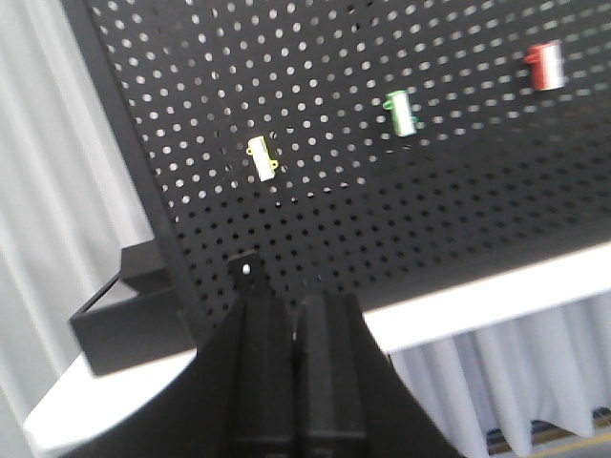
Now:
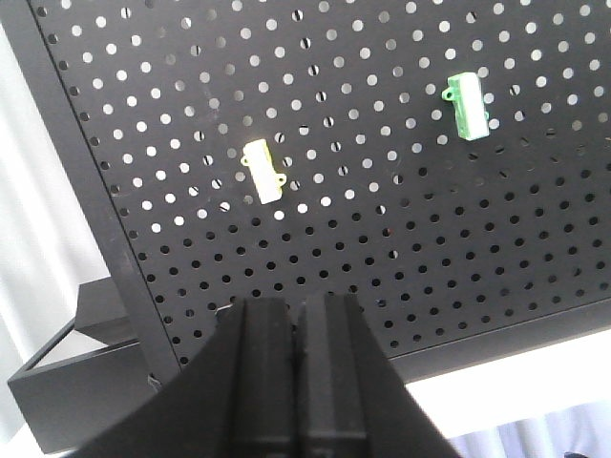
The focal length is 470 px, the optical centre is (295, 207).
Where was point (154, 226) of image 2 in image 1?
[184, 198]
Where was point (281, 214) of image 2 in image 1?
[274, 189]
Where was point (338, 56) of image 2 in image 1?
[312, 79]
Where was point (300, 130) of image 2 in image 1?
[287, 130]
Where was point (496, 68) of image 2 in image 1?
[420, 87]
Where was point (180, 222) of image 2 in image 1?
[203, 195]
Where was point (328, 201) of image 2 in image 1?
[307, 179]
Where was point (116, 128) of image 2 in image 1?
[159, 128]
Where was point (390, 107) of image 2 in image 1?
[349, 114]
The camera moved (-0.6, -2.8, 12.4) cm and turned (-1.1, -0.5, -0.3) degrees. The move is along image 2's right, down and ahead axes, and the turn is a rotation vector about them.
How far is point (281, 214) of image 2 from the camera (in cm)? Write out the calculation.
In image 1: (274, 189)
Lens distortion: small
Corrected for the turn = (274, 189) rotated by (1.1, 0.5, 0.3) degrees = (278, 180)
Disparity in y = 180 - 214 = -34 px
Pixels from centre = 180 - 207 = -27 px
Depth = (focal length · move down - pixels from centre · move ahead) / disparity = (470 · (-2.8) - (-27) · 12.4) / (-34) = (-1316 - (-334.8)) / (-34) = -981.2 / (-34) = 28.9 cm
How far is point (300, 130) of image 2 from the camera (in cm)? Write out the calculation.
In image 1: (287, 130)
Lens distortion: small
Corrected for the turn = (287, 130) rotated by (1.1, 0.5, 0.3) degrees = (292, 121)
Disparity in y = 121 - 130 = -9 px, too small to triangulate
Depth by eye ≈ 28.8 cm
